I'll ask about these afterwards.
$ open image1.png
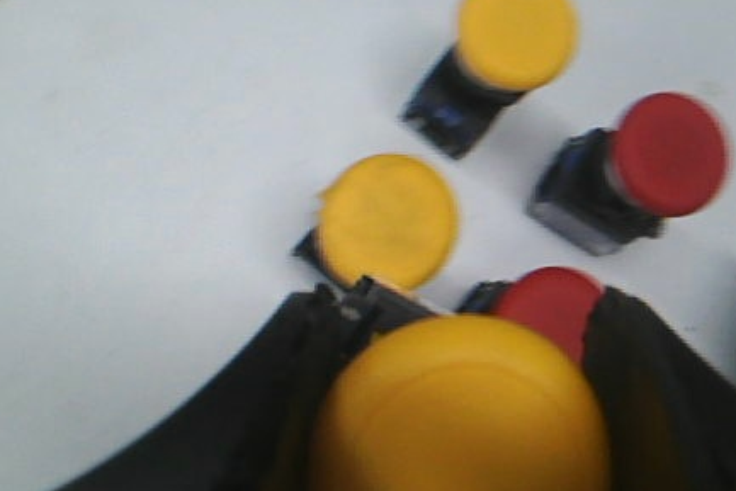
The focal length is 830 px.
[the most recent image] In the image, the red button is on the right.
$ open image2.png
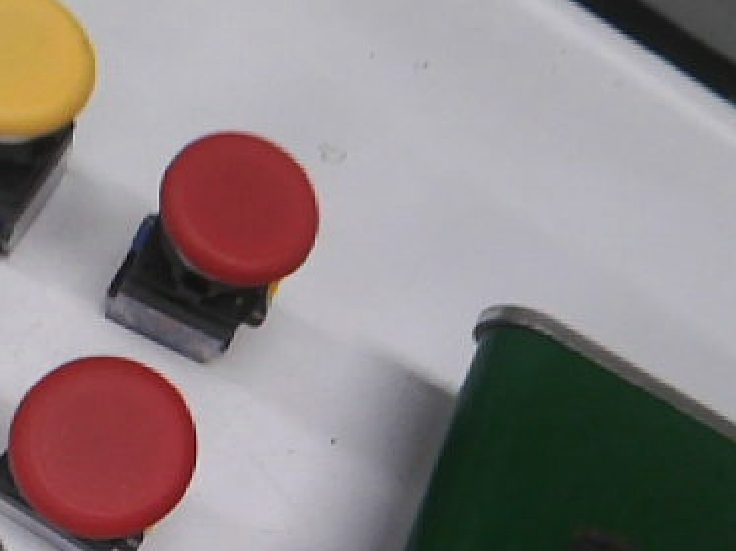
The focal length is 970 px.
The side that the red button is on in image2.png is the left.
